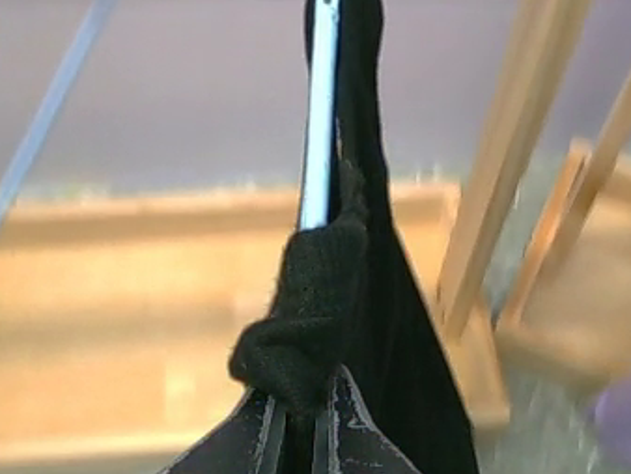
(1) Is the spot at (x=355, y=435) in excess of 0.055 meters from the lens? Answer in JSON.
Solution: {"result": true}
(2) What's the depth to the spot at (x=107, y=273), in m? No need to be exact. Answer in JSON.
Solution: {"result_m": 0.68}
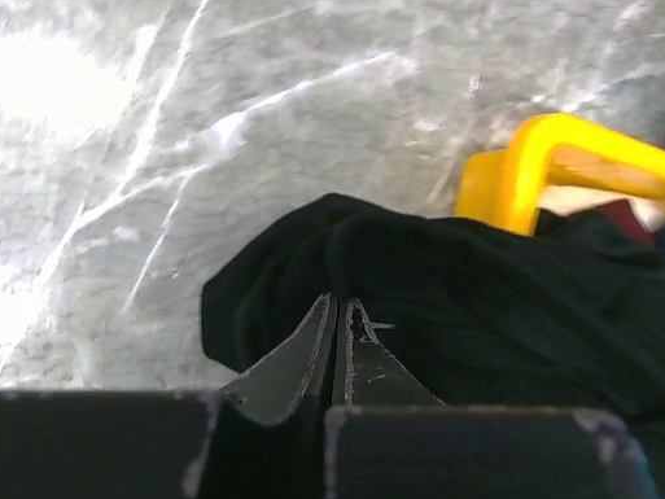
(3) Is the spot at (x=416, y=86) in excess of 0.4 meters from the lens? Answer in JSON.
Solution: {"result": false}
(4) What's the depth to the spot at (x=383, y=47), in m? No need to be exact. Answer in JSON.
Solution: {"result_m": 0.22}
